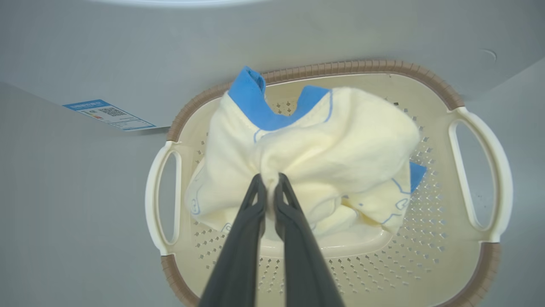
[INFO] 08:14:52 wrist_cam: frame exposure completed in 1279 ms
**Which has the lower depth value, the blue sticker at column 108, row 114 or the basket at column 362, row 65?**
basket

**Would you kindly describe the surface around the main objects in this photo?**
It is a plain, greyish surface.

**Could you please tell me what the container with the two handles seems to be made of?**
It seems to be made of plastic.

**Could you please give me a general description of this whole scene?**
A cream basket with a brown rim and perforated sides holds a crumpled cream cloth item with blue trim. Two dark gripper fingers reach in from the bottom of the view. A pale panel runs along the top, and a blue and white label is visible on the left.

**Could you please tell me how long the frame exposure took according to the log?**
1279 ms

